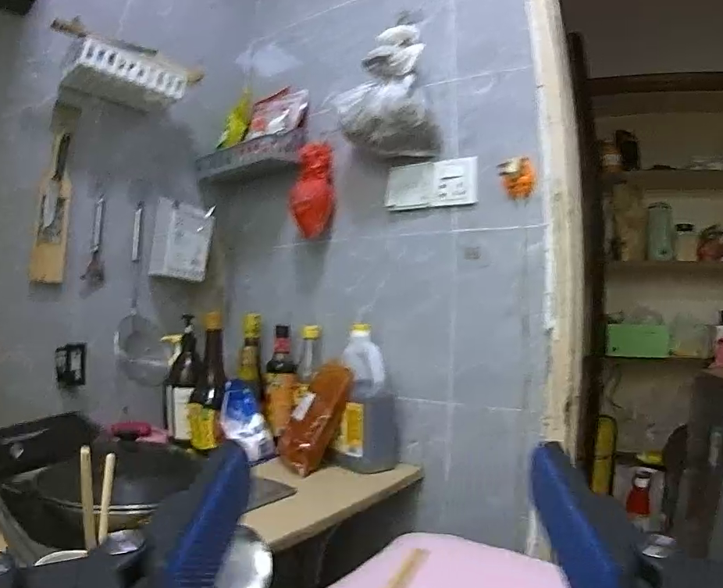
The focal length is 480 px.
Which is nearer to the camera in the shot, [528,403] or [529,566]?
[529,566]

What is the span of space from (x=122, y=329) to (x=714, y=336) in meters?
1.93

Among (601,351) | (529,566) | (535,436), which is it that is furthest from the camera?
(601,351)

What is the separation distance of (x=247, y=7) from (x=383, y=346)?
3.333ft

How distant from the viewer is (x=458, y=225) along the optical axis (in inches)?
32.20

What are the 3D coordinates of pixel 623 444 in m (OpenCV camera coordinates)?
(1.035, 0.588, 1.632)

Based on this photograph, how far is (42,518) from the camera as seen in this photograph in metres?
0.46

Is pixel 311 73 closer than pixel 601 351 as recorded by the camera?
Yes

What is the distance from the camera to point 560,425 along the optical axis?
0.71 metres

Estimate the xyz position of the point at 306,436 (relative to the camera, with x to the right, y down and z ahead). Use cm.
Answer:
(-9.4, 23.7, 77.9)

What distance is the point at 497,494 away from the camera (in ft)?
2.44

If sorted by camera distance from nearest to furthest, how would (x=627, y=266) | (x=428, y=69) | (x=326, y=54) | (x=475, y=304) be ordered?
(x=475, y=304) < (x=428, y=69) < (x=326, y=54) < (x=627, y=266)

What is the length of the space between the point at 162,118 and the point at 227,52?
0.964 feet

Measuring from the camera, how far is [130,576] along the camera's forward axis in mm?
71

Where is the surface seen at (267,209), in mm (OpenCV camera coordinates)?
(-215, -193, 1073)

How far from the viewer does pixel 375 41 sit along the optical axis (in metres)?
0.94

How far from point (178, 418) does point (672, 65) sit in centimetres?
221.9

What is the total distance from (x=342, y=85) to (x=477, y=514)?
0.90 meters

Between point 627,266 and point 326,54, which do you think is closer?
point 326,54

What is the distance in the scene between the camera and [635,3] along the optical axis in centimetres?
149.7

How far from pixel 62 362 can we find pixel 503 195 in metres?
0.85

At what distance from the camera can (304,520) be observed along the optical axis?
1.871ft

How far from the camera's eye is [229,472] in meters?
0.10
